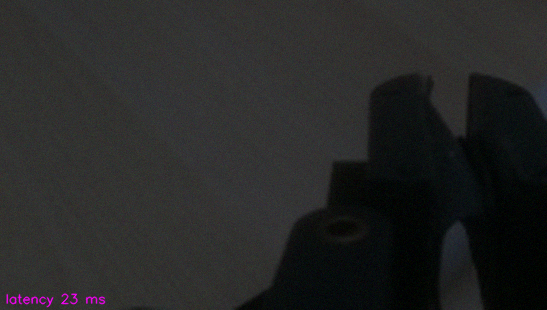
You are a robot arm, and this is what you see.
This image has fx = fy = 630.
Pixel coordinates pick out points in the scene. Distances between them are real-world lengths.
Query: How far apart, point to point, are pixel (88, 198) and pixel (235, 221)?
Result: About 1.7 inches
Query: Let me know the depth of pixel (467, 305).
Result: About 6.4 inches
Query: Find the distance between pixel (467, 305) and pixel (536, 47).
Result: About 3.6 inches
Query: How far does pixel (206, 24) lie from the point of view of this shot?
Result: About 8.5 inches
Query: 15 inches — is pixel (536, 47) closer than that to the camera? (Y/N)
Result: Y
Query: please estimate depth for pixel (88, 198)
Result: About 7.4 inches
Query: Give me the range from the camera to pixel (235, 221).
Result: About 7.1 inches
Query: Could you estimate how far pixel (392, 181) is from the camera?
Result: About 3.0 inches
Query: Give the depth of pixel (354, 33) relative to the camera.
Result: About 8.2 inches
